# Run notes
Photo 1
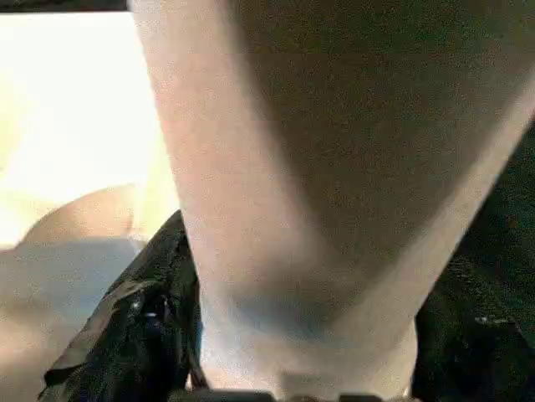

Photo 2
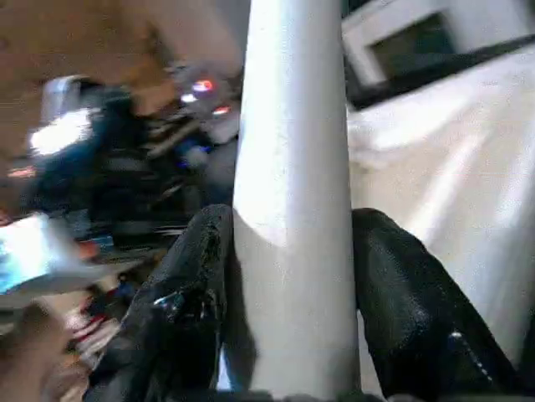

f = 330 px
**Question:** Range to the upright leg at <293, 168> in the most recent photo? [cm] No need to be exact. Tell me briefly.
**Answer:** Somewhere near 10 centimetres.

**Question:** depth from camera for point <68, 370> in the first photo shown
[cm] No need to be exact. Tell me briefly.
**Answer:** 5 centimetres.

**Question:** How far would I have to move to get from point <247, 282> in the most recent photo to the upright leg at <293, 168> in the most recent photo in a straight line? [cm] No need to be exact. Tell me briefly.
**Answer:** It comes to 3 centimetres.

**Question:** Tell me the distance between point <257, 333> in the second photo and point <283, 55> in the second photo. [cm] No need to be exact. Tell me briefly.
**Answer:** About 9 centimetres apart.

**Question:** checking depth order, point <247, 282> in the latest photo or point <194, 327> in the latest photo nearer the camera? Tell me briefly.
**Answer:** Pretty sure it's point <194, 327> in the latest photo.

